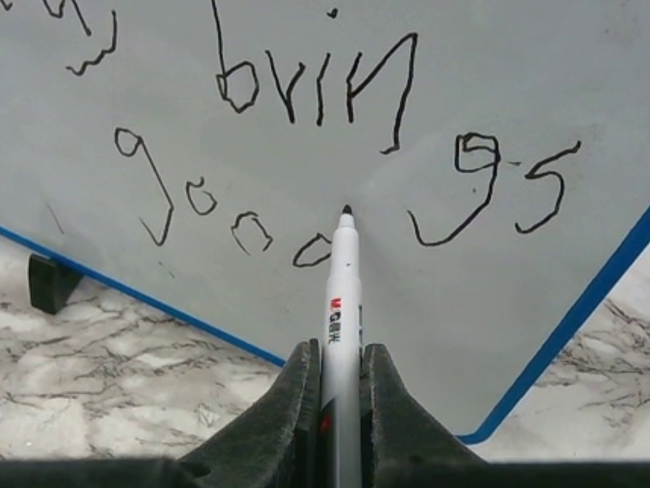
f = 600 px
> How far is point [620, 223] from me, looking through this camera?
About 152 mm.
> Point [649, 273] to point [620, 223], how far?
About 196 mm.
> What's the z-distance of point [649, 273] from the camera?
About 318 mm.
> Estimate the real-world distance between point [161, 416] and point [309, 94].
About 180 mm.
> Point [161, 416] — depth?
About 280 mm.
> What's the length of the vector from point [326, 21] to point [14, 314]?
About 232 mm.
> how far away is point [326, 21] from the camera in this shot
About 155 mm.
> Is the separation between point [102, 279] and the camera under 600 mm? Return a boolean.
True
